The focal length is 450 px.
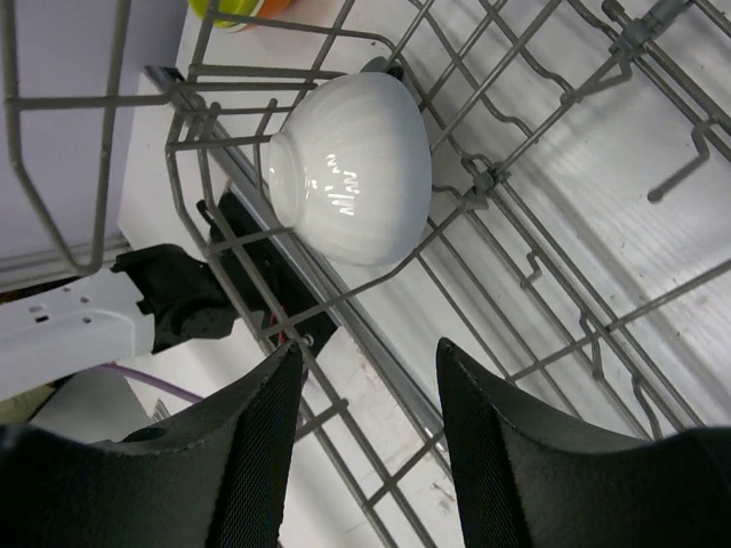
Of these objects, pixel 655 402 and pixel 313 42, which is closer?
pixel 655 402

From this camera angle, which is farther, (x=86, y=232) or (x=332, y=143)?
(x=86, y=232)

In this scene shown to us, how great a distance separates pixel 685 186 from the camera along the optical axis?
0.758 ft

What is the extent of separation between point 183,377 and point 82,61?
45.9 centimetres

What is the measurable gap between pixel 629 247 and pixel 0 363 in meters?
0.39

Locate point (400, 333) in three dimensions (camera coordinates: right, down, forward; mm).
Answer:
(22, 46, 395)

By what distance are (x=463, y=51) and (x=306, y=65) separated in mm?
150

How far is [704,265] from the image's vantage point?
0.23 metres

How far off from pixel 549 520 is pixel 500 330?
0.910 ft

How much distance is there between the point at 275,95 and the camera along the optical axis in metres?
0.41

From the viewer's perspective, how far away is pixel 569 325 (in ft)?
0.96

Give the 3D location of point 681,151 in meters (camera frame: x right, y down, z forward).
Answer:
(0.158, -0.067, 0.228)

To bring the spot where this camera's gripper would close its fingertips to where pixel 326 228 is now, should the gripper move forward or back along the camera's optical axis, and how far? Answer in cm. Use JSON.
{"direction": "forward", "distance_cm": 9.6}

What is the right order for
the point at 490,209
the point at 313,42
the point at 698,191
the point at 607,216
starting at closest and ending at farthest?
the point at 698,191 < the point at 607,216 < the point at 490,209 < the point at 313,42

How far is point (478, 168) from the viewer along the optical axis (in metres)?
0.30

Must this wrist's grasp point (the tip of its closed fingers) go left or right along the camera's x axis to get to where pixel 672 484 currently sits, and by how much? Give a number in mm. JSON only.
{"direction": "right", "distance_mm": 27}

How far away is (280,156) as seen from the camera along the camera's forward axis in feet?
0.80

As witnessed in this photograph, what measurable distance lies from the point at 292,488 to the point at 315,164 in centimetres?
49.5

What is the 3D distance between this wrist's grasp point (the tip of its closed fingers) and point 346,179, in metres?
0.11

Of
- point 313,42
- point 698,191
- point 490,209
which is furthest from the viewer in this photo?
point 313,42

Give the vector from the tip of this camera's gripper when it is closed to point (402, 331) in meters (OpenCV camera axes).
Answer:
(0.026, 0.026, 0.243)

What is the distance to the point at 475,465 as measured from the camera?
94mm

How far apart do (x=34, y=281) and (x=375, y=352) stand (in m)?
0.50

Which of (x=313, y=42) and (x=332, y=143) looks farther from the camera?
(x=313, y=42)

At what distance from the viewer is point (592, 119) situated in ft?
0.82

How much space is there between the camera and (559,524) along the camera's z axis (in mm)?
58

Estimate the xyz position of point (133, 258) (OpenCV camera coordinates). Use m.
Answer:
(-0.199, -0.019, 0.368)
